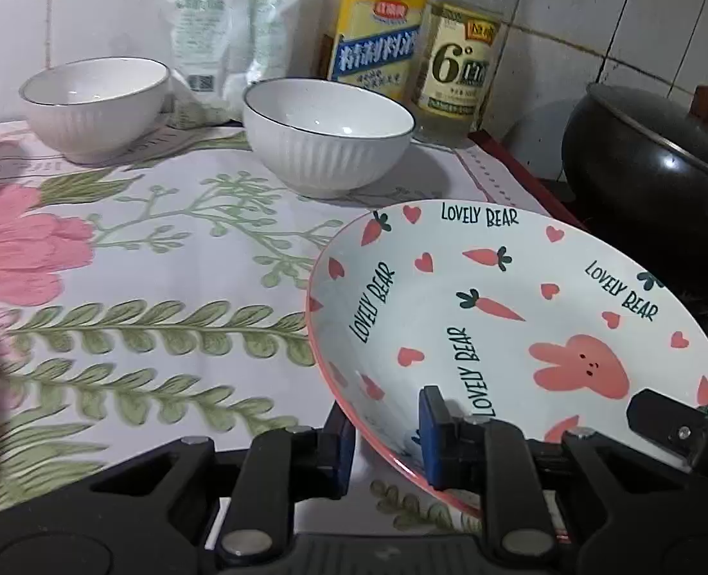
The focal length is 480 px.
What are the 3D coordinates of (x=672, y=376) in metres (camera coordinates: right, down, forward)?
(0.154, 0.043, 0.194)

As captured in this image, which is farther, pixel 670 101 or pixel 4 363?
pixel 670 101

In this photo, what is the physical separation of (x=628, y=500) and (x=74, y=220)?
0.990ft

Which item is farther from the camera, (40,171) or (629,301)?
(40,171)

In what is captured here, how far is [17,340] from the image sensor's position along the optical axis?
0.604 feet

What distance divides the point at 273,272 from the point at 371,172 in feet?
0.306

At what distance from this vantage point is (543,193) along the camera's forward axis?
15.96 inches

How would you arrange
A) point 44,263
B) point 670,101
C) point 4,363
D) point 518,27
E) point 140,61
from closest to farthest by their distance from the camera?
point 4,363 → point 44,263 → point 140,61 → point 670,101 → point 518,27

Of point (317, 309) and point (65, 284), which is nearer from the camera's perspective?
point (317, 309)

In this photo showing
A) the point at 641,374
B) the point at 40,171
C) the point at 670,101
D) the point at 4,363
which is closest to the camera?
the point at 4,363

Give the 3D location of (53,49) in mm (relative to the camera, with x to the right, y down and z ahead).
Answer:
(-272, -212, 329)

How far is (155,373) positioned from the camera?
190mm

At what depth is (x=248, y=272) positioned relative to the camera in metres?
0.251

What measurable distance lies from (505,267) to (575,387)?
8.3 centimetres

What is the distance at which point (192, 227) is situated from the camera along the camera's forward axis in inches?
10.75

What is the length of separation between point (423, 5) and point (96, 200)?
29.7 centimetres

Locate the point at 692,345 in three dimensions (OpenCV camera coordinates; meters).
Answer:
(0.169, 0.029, 0.196)

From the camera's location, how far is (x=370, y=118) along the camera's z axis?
0.347 m

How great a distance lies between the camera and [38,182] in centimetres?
28.2

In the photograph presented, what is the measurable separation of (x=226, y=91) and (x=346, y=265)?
0.765 feet

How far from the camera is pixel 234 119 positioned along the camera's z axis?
380 millimetres

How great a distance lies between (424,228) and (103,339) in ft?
0.556

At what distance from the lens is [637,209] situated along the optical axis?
1.127 ft
